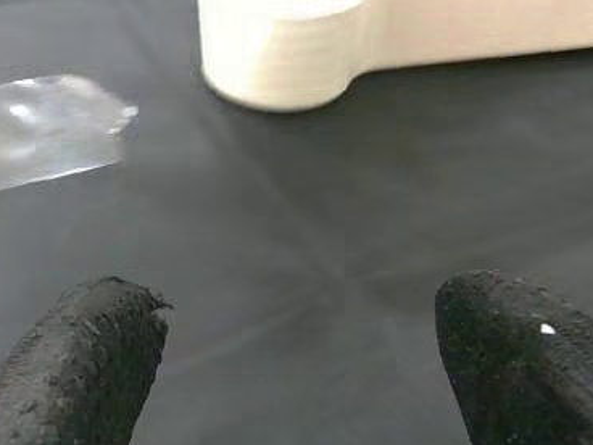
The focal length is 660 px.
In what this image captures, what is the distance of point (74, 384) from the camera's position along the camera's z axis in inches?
2.69

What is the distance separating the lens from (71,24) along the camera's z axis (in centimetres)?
25.7

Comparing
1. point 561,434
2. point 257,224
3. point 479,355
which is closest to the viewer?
point 561,434

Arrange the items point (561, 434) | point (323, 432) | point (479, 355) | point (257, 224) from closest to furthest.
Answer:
point (561, 434), point (479, 355), point (323, 432), point (257, 224)

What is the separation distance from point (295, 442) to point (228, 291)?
0.044m

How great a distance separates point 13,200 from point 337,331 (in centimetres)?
9.8

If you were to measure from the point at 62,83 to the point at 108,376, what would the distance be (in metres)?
0.173

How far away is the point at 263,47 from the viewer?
8.20 inches

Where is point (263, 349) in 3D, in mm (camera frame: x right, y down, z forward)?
(-8, 31, 158)

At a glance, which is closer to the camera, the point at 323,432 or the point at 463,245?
the point at 323,432

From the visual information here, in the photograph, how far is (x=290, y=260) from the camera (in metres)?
0.180

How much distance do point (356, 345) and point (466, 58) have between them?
0.449 feet

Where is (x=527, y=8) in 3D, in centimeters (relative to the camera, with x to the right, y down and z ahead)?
(8.1, -7.5, 24.2)

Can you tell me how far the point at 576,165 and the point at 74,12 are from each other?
197 millimetres

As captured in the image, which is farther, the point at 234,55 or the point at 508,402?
the point at 234,55

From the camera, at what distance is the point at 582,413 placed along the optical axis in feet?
0.219

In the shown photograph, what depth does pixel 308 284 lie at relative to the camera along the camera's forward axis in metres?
0.174

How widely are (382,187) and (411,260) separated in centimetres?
2.9

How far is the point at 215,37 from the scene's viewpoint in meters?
0.217

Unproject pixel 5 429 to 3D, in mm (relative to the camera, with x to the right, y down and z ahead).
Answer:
(-28, 20, 60)

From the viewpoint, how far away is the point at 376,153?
0.707ft

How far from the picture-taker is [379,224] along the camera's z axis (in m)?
0.193

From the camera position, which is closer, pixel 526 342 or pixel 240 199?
pixel 526 342
